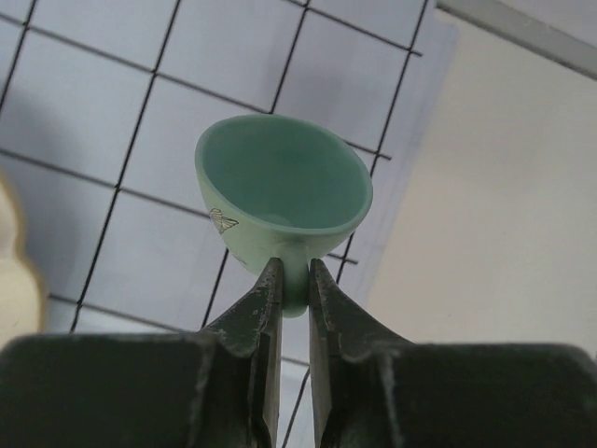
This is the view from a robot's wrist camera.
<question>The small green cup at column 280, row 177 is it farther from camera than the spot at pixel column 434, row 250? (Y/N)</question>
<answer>N</answer>
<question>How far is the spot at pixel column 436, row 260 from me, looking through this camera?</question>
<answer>~29.0cm</answer>
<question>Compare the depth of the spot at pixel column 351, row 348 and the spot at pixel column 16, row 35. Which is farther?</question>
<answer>The spot at pixel column 16, row 35</answer>
